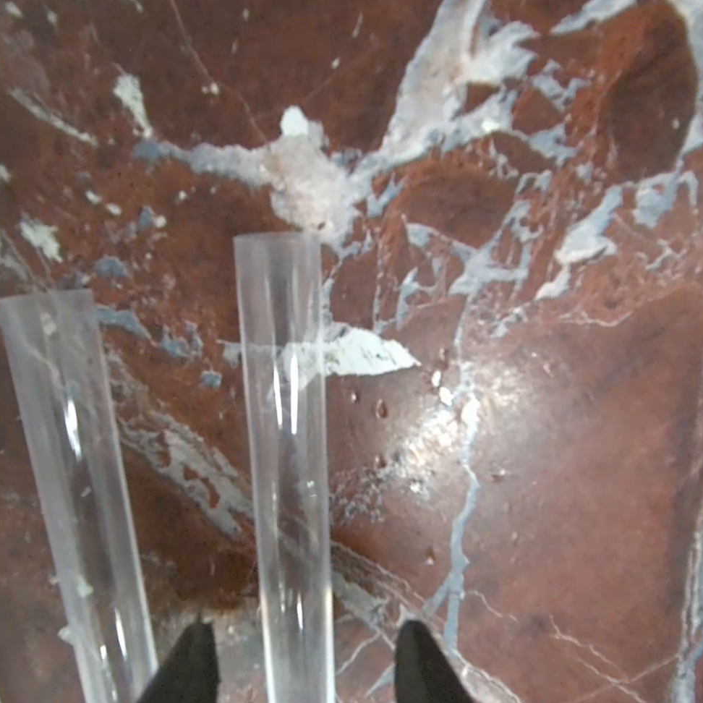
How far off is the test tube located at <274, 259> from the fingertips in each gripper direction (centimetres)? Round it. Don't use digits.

one centimetre left, then six centimetres up, then three centimetres forward

